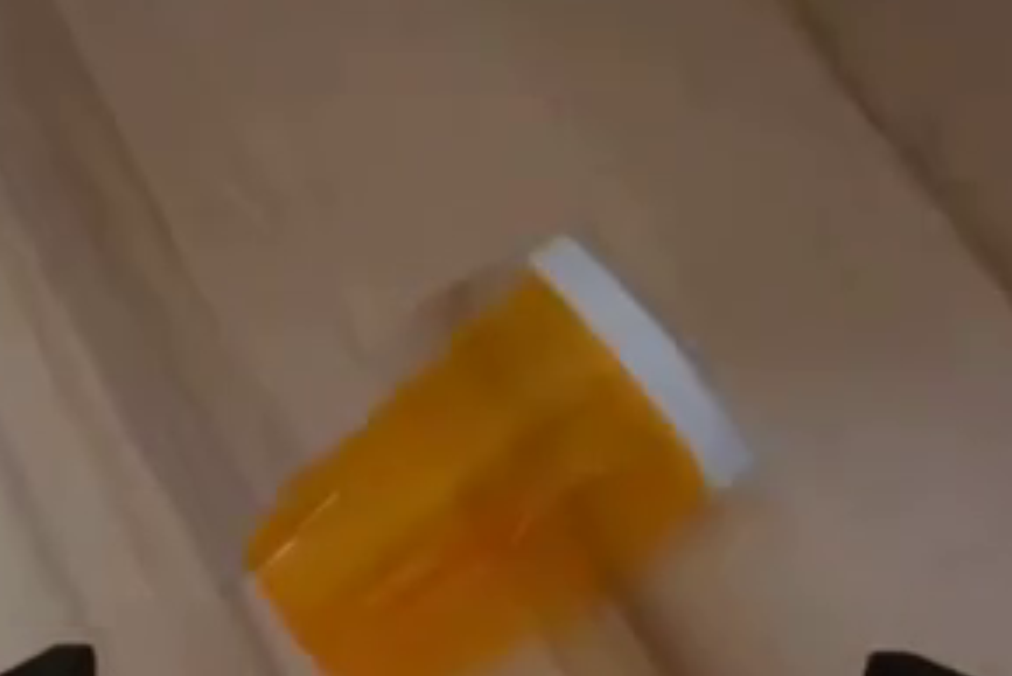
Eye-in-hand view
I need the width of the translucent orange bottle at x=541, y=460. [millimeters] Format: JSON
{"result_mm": 67}
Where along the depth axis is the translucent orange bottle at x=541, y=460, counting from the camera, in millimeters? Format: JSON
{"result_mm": 160}
